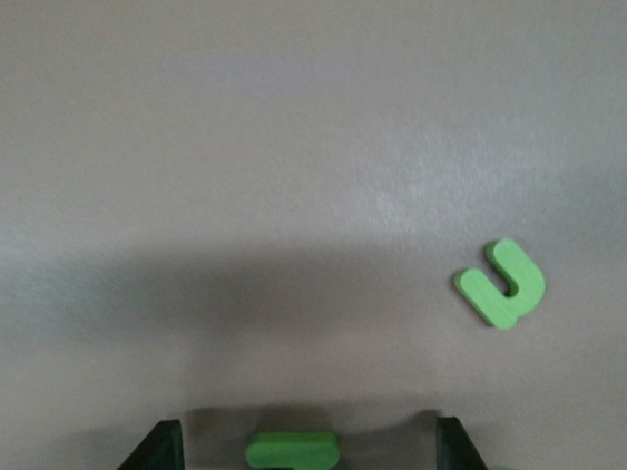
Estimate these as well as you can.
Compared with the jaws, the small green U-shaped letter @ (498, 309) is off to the right.
